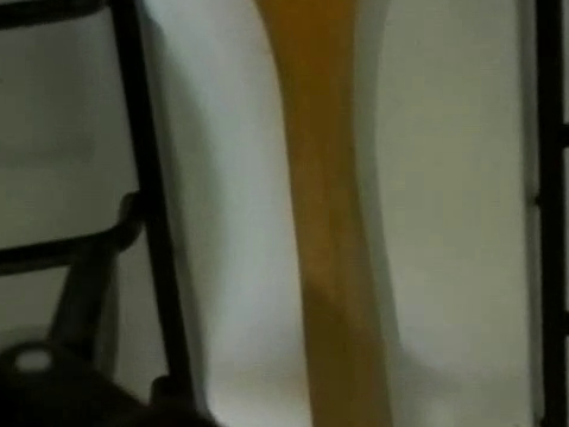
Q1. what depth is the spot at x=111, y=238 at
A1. approximately 8.2 inches

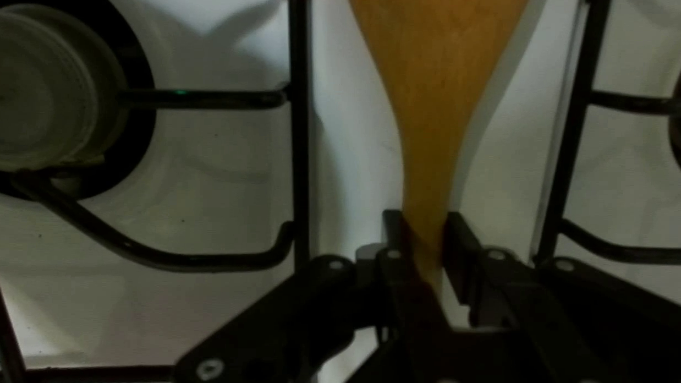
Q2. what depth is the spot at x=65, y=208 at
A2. approximately 5.3 inches

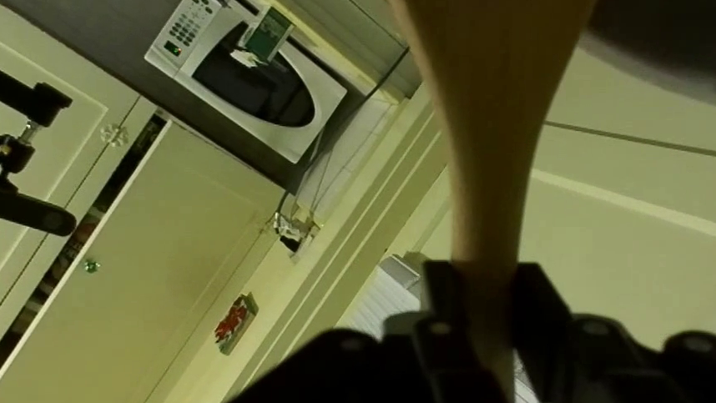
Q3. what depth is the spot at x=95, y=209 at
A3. approximately 61.0 inches

